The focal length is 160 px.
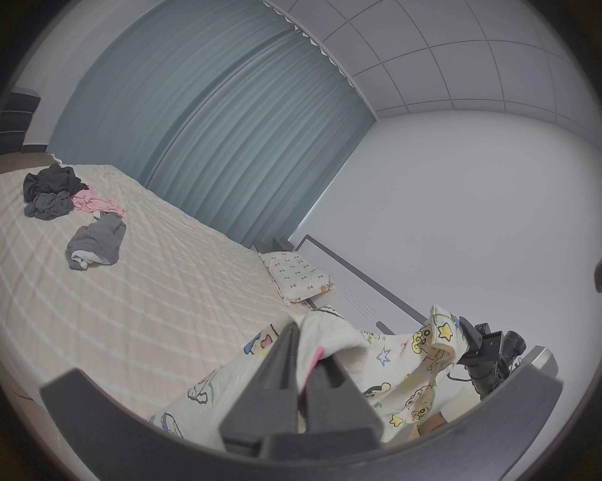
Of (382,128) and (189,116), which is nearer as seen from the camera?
(189,116)

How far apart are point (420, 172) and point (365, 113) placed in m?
1.453

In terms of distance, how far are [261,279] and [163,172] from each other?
138.1 centimetres

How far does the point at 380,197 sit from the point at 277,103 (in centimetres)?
143.8

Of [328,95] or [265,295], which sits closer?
[265,295]

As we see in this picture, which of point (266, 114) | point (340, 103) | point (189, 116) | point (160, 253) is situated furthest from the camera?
point (340, 103)

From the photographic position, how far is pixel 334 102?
163.2 cm

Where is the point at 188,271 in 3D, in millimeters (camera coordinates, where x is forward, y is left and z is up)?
(624, 489, -140)

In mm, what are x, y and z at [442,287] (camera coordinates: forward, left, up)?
(672, -762, -252)

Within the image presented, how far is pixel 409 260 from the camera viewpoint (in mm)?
892

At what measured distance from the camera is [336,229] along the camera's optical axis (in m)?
1.524

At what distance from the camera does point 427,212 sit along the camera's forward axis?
935 millimetres

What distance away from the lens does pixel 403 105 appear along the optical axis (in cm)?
144.7

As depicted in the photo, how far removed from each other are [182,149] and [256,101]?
34.43 inches

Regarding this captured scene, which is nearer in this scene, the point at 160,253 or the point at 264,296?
the point at 160,253

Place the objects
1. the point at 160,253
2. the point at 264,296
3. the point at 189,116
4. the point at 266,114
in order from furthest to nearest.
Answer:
1. the point at 266,114
2. the point at 189,116
3. the point at 264,296
4. the point at 160,253

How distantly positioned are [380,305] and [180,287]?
1015 millimetres

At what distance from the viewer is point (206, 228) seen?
1.247 metres

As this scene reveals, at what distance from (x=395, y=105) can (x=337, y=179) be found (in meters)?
1.318

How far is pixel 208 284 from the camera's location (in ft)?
2.131

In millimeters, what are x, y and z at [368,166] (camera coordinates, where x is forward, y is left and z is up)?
(1636, -765, 824)

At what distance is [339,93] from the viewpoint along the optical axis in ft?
5.252

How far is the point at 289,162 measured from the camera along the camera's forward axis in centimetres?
171.7
